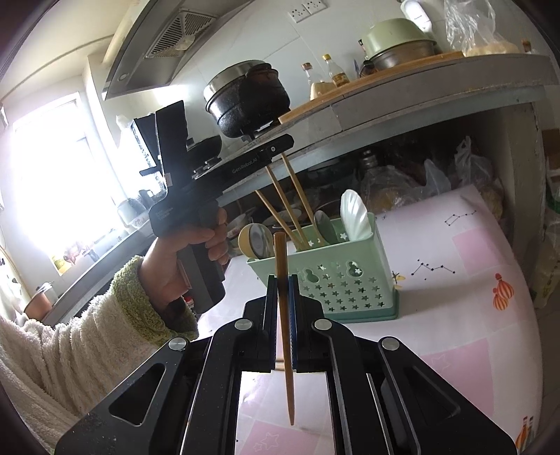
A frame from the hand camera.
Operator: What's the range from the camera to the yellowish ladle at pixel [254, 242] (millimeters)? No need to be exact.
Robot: 329
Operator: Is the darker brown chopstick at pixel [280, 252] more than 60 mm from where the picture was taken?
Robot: Yep
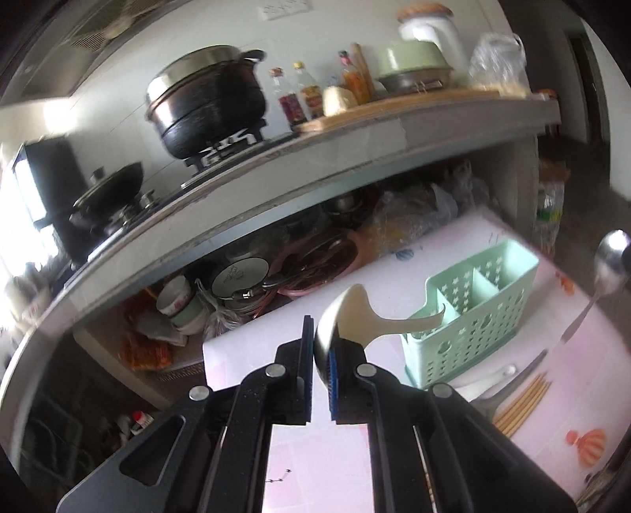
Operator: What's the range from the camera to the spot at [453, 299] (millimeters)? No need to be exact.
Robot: 265
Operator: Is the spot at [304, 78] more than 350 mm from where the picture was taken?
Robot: Yep
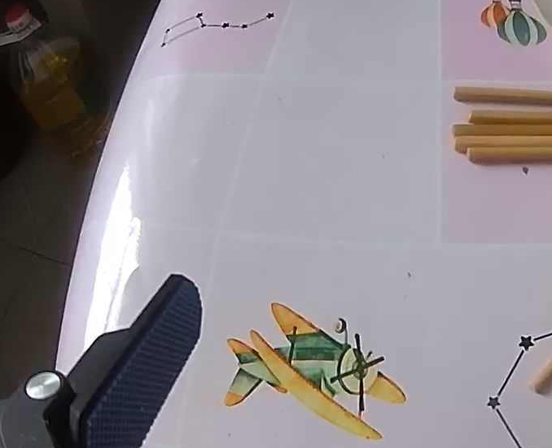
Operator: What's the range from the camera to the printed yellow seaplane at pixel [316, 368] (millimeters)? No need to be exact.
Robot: 190
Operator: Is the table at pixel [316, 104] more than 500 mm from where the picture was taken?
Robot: Nope
